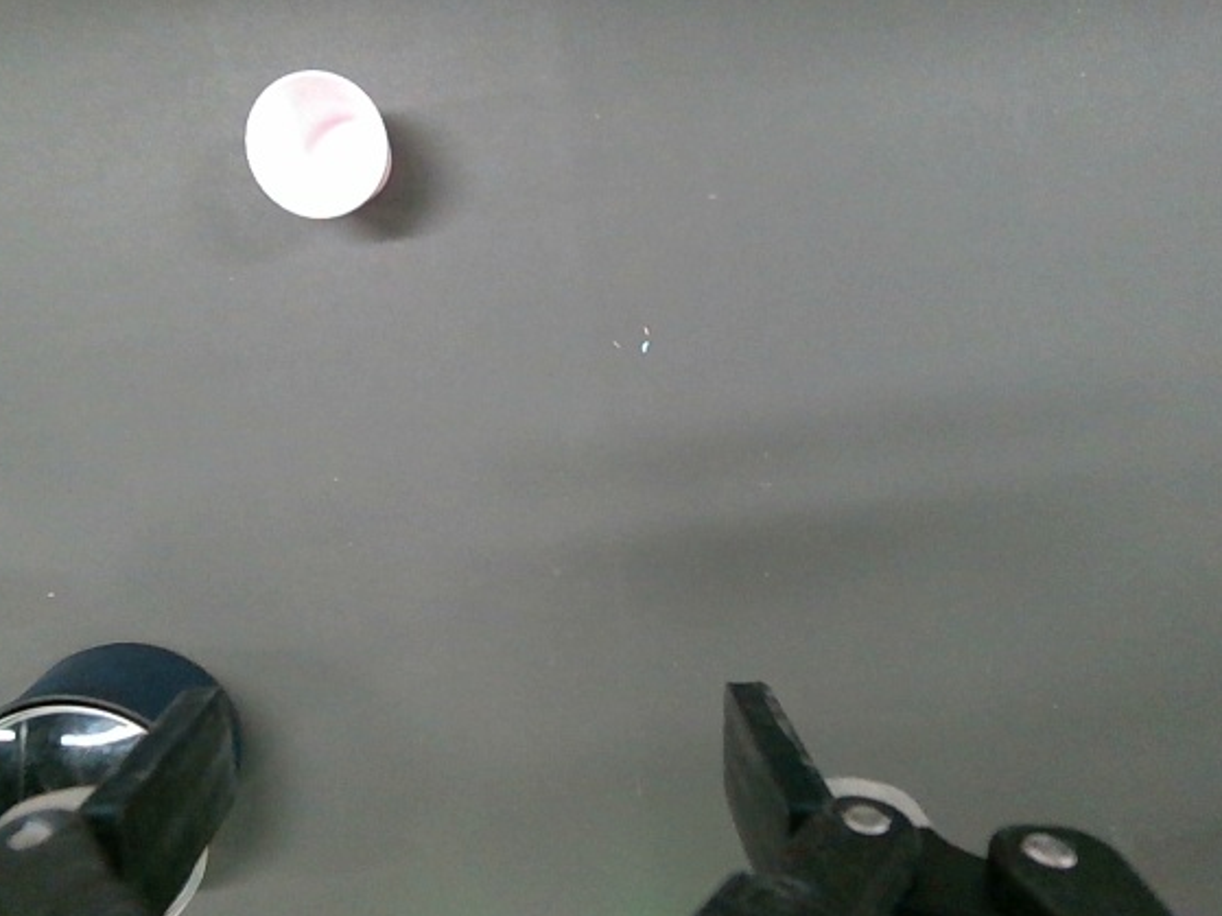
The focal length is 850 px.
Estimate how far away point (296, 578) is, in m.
0.591
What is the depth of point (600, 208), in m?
0.543
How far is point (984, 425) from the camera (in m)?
0.574
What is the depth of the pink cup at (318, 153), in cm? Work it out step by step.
Physical size ≈ 7.9 cm
Endpoints: (303, 73), (331, 217)
Apparent size = √((331 - 303)² + (217 - 73)²) = 147 px
Distance from the camera = focal length × physical size / apparent size = 850 × 7.9 / 147 = 45.7 cm
